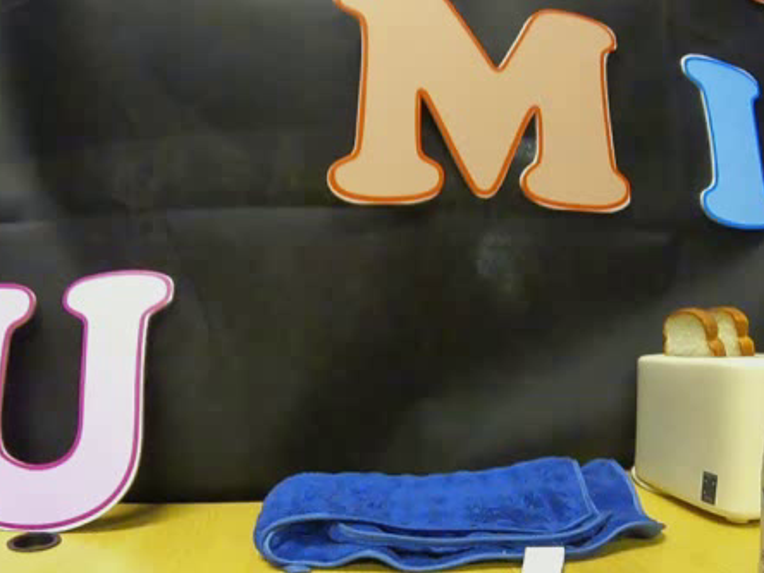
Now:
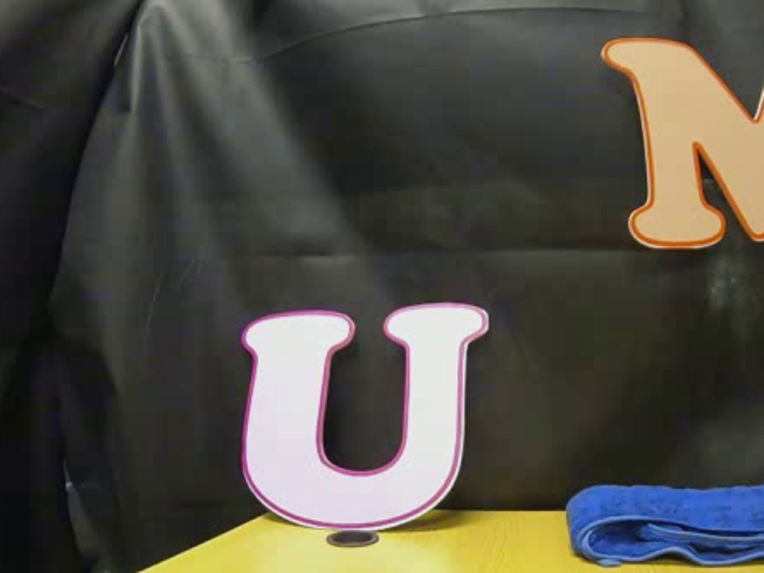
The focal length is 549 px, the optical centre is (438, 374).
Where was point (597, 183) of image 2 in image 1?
[304, 134]
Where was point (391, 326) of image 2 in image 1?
[71, 298]
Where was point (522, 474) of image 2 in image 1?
[227, 461]
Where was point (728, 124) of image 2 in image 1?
[465, 72]
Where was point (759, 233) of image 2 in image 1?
[485, 188]
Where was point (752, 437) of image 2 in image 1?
[477, 414]
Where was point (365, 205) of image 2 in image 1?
[58, 164]
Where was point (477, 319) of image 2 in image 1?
[161, 287]
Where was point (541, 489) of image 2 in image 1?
[245, 478]
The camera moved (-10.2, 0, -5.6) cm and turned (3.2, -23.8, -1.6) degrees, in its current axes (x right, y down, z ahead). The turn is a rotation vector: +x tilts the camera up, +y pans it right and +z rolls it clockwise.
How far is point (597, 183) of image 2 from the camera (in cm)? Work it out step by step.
In image 1: (304, 134)
Lens distortion: too large to triangulate
Estimated depth: about 61.2 cm
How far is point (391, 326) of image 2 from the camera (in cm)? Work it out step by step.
In image 1: (71, 298)
Lens distortion: too large to triangulate
Estimated depth: about 67.0 cm
